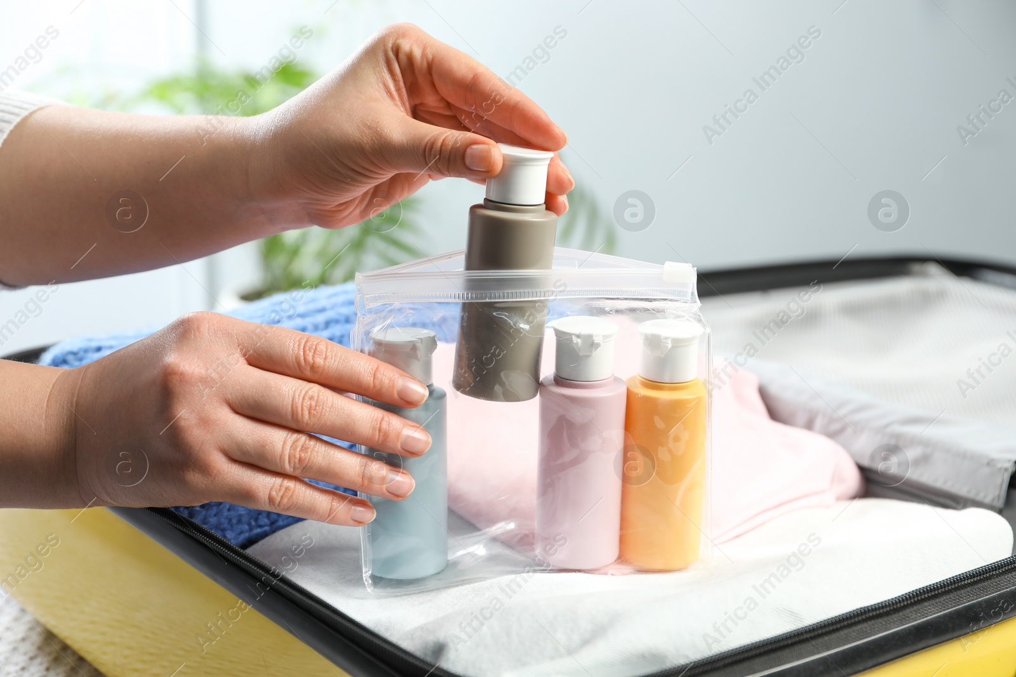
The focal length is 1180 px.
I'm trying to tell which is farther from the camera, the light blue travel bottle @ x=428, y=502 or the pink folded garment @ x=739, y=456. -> The farther one is the pink folded garment.
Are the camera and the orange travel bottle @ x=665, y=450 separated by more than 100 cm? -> No
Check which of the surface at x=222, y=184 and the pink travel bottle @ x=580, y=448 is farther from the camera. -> The surface at x=222, y=184 is farther.
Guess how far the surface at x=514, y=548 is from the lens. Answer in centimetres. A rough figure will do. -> The camera is 57 cm from the surface at x=514, y=548.
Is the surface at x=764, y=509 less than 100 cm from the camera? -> Yes
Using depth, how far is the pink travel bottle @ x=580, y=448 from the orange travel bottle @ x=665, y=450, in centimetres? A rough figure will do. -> Roughly 4 cm.
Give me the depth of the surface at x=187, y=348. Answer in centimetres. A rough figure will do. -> 51 cm, roughly.
